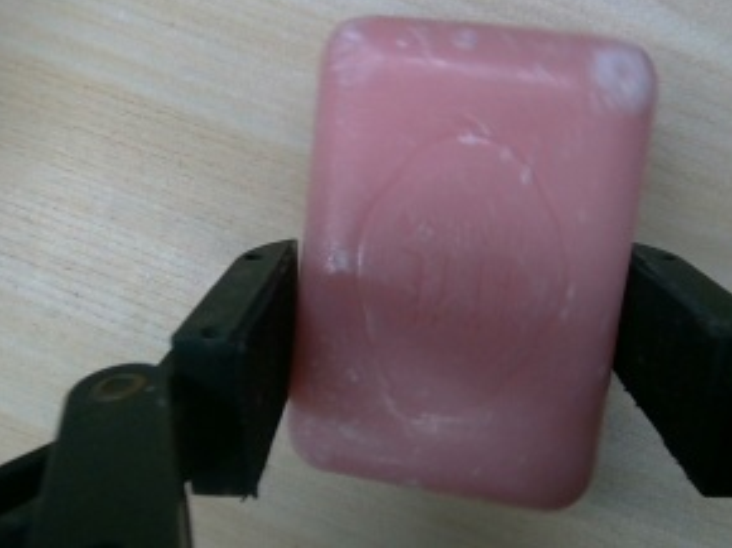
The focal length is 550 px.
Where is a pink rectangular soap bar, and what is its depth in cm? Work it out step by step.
Location: (485, 119)
Endpoints: (422, 485), (497, 29)
Size in the image = √((497 − 422)² + (485 − 29)²) = 462 px
True size ≈ 6.9 cm
Distance = focal length × true size ÷ size in the image = 550 × 6.9 ÷ 462 = 8.2 cm
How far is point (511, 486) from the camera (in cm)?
8.4
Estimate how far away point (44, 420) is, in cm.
12.9
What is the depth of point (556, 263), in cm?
7.9
